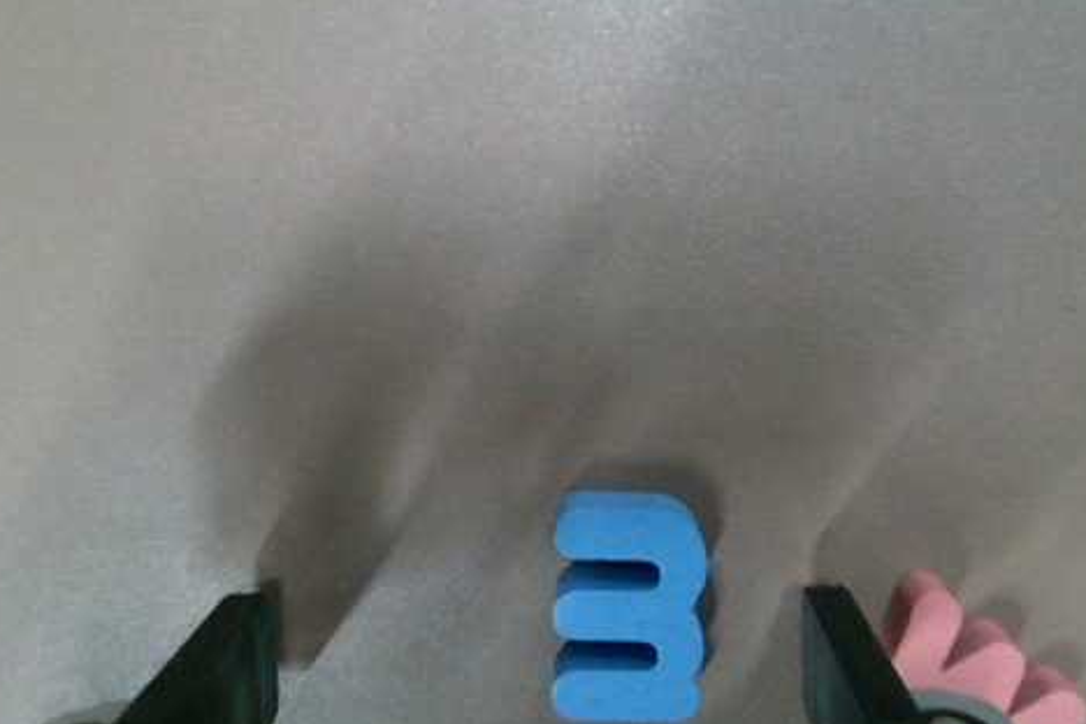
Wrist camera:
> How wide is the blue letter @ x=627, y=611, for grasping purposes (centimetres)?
about 2.3cm
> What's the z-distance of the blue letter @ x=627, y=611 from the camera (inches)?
about 5.6in
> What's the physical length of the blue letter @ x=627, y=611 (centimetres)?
about 3.8cm
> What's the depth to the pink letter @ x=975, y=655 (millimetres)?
about 143mm
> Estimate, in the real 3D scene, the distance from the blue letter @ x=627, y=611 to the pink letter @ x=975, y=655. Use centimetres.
about 5.6cm
